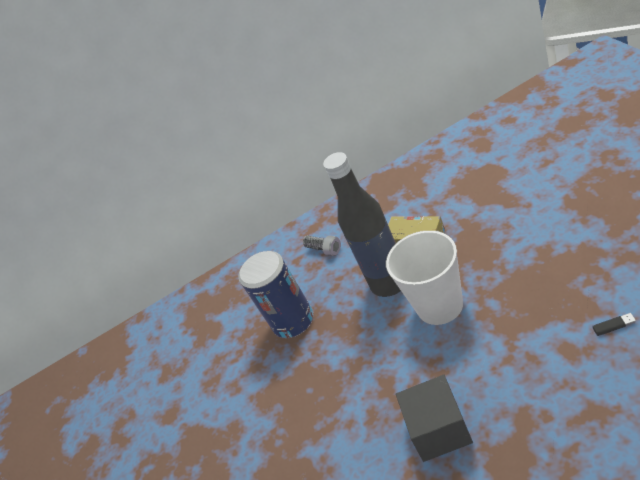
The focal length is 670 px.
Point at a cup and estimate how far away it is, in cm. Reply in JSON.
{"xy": [424, 265], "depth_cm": 90.3}
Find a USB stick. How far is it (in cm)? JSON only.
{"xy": [613, 324], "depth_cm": 78.5}
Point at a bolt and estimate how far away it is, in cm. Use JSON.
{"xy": [323, 244], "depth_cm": 103.9}
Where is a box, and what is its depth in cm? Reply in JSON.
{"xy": [433, 418], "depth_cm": 73.4}
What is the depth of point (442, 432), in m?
0.729
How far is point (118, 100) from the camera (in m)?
1.133
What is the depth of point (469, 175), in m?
1.070
